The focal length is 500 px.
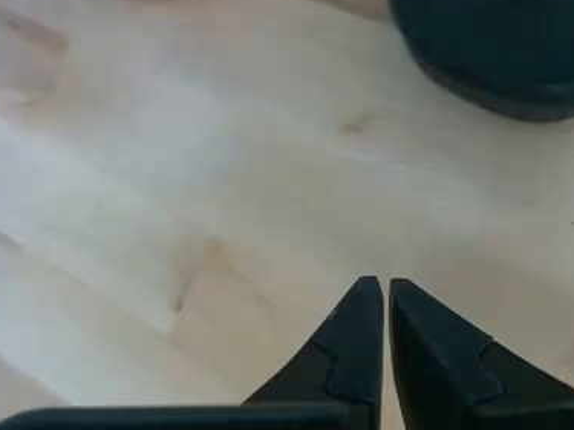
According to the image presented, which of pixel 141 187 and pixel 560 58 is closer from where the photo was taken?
pixel 560 58

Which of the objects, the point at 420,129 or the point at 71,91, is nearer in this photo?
the point at 420,129

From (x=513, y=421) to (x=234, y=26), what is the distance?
16.3 cm

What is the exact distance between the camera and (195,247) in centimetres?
18.5

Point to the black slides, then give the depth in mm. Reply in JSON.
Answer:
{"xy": [551, 17], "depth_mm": 133}

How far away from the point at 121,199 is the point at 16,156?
0.057m

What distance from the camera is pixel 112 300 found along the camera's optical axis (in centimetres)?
20.0

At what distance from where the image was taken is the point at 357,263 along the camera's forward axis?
0.160 meters

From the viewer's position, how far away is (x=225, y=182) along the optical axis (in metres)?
0.180

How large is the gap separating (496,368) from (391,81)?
0.112m

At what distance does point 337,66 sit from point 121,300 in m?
0.119

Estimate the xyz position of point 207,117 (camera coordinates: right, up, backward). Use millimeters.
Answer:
(-28, 35, -184)

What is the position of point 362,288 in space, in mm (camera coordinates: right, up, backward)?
(15, -14, -97)

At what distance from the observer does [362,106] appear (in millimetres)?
160

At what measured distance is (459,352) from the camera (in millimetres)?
70

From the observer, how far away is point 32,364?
21.5cm

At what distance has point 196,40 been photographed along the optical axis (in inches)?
7.34

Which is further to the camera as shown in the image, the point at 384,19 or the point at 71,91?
the point at 71,91
